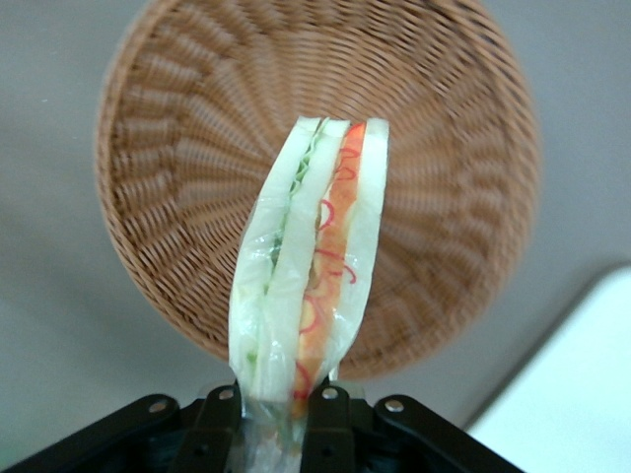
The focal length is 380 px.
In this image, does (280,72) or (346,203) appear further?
(280,72)

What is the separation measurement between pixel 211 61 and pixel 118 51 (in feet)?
0.195

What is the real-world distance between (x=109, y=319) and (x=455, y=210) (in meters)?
0.326

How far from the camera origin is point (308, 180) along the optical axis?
170 millimetres

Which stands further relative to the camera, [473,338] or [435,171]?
[473,338]

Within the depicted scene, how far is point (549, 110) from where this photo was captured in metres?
0.267

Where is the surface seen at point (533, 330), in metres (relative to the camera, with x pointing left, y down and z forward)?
(-0.177, 0.073, 0.312)

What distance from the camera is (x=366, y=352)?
0.286 m

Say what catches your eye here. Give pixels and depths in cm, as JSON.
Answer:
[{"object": "wedge", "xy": [311, 265], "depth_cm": 14.9}]

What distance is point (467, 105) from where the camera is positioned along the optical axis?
0.244 m

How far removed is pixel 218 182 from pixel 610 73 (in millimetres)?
286

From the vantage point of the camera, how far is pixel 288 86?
0.898 feet

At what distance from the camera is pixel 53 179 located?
13.07 inches

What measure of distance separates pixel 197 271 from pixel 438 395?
0.776 feet

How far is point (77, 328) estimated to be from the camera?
1.220 ft

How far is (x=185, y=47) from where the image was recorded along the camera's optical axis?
0.836ft

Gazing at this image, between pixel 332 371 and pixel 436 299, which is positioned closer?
pixel 332 371

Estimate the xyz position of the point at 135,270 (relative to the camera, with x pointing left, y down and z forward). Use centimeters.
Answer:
(13.8, 2.2, 28.8)
